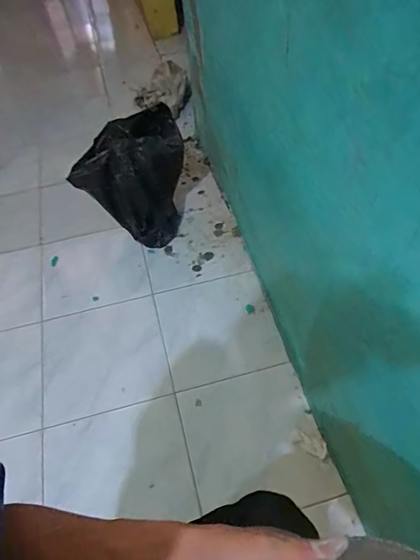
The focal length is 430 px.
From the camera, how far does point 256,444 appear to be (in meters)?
0.89

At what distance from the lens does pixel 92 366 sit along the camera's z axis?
40.36 inches

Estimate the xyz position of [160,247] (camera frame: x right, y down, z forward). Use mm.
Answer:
(-145, -95, 1242)

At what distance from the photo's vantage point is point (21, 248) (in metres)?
1.29

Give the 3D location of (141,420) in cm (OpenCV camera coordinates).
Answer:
(-15.0, 30.6, 93.4)

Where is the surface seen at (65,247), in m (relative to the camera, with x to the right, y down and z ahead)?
(-0.427, -0.097, 1.265)

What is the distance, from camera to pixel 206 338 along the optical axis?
3.448ft

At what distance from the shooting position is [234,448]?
2.918 ft

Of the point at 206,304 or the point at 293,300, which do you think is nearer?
the point at 293,300

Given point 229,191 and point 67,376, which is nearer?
point 67,376

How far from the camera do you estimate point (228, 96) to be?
1178mm

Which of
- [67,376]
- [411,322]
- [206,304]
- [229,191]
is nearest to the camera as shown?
[411,322]

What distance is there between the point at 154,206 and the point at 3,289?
495mm

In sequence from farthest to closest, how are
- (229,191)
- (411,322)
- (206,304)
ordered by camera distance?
(229,191) → (206,304) → (411,322)

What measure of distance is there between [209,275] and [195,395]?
0.35 m

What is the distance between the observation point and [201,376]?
3.232 ft

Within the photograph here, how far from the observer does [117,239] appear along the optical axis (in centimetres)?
125.7

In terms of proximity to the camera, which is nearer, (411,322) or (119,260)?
(411,322)

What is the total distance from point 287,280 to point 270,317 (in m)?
0.12

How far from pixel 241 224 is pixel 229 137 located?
269 mm

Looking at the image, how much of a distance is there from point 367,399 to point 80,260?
89.0 cm

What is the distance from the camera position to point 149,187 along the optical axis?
3.854 feet

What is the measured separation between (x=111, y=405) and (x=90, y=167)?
616 millimetres
